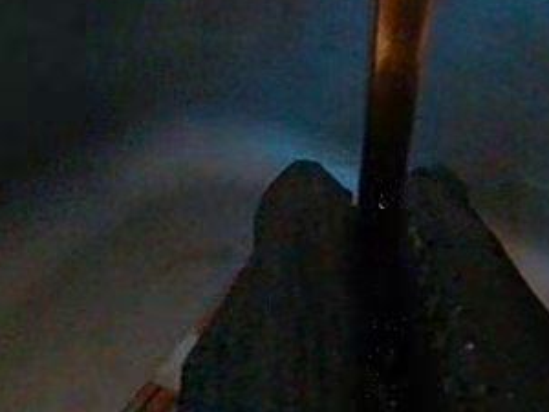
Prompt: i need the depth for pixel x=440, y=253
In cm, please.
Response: Roughly 7.4 cm.

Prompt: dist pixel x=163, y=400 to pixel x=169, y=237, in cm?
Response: Roughly 8.7 cm.

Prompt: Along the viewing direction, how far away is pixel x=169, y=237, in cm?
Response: Roughly 36.9 cm.

